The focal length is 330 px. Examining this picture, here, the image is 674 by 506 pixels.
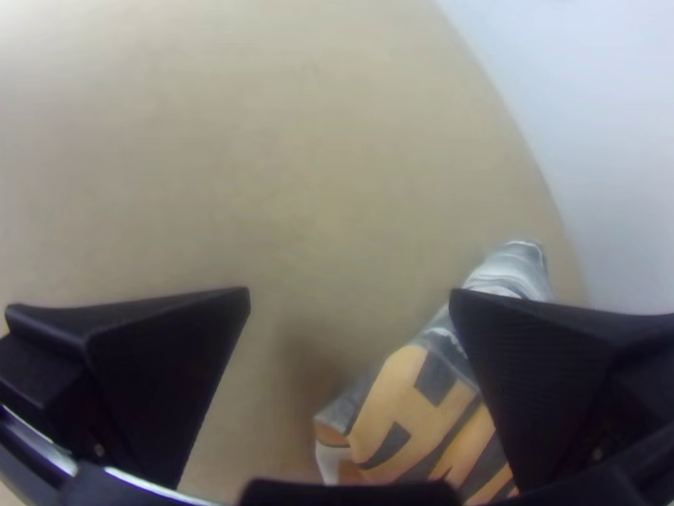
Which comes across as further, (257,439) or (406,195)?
(406,195)

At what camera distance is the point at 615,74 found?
0.341 metres

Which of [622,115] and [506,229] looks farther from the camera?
[622,115]

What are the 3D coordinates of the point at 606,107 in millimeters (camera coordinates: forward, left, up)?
(381, -474, 239)

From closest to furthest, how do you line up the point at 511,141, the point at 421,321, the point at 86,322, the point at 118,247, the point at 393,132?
the point at 86,322, the point at 118,247, the point at 421,321, the point at 393,132, the point at 511,141

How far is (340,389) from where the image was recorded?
14.8cm

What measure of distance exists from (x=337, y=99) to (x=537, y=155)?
511mm

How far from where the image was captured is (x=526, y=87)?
480mm

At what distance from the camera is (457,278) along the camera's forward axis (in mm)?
215

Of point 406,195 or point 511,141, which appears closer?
point 406,195

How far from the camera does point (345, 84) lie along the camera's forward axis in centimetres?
20.2

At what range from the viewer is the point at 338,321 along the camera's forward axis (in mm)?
156

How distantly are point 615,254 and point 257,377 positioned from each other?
0.665 m

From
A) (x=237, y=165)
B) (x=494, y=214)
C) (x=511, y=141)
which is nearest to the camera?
(x=237, y=165)

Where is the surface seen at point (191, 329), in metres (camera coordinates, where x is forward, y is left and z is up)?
(0.071, 0.034, -0.019)

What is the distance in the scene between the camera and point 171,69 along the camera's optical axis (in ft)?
0.443

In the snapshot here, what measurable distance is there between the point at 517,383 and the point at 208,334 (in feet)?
0.256

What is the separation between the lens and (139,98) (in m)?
0.123

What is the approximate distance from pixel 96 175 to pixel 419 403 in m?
0.162

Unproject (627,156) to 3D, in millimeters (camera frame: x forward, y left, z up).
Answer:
(386, -515, 152)

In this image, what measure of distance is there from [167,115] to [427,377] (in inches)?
6.44

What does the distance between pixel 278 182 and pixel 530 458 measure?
152 millimetres

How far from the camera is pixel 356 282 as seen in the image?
0.552ft
